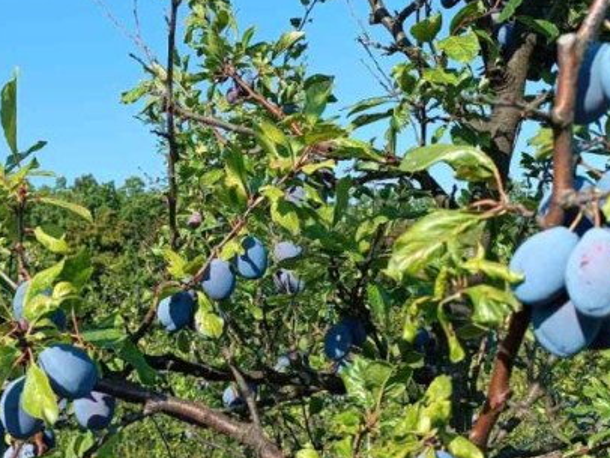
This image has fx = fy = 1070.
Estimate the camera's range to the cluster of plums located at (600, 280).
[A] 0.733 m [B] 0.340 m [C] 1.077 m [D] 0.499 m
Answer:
[D] 0.499 m
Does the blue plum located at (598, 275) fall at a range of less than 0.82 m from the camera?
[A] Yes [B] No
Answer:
[A] Yes
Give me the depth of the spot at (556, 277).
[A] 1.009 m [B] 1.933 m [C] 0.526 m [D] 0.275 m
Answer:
[C] 0.526 m
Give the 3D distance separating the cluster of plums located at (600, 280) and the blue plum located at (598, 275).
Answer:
0.002 m.
